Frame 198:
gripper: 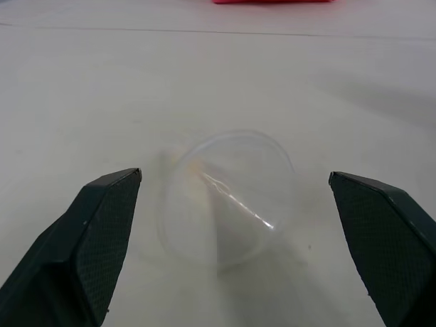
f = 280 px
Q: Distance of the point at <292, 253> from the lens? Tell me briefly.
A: 142 mm or so.
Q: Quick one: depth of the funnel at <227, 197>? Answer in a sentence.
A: The camera is 174 mm from the funnel at <227, 197>.
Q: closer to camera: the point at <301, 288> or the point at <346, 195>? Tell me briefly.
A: The point at <346, 195>, by the look of it.
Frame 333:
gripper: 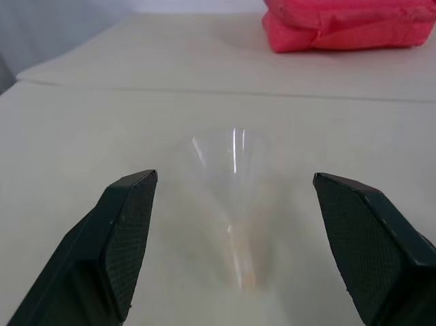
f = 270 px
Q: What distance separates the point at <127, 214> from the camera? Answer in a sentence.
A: The point at <127, 214> sits about 70 mm away.
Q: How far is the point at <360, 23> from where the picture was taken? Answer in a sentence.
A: I'd say 371 mm.
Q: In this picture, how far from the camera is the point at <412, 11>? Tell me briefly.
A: 367 mm, roughly.
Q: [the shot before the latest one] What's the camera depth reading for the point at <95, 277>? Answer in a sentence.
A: It's about 64 mm away.
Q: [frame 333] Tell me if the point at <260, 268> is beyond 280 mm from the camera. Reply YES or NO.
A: NO
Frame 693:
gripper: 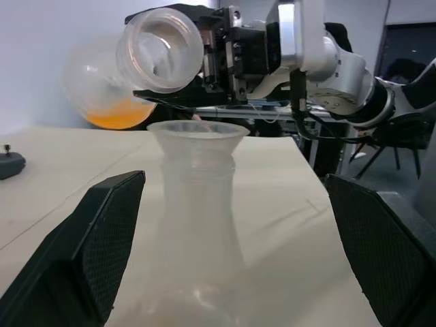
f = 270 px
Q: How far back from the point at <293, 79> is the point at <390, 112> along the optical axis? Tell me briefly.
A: Just about 114 mm.
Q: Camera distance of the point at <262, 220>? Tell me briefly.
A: 363 mm, roughly.
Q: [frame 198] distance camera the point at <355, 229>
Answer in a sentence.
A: It's 84 mm away.
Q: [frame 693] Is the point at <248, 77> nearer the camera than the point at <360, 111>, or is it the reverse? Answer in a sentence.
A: It's the point at <248, 77>.
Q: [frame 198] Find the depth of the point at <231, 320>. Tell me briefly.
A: About 118 mm from the camera.
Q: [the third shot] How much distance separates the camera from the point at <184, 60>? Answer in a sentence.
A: I'd estimate 168 mm.
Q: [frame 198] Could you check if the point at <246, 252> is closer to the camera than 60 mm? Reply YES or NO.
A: NO
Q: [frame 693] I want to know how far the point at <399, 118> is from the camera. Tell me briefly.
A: 324 mm or so.
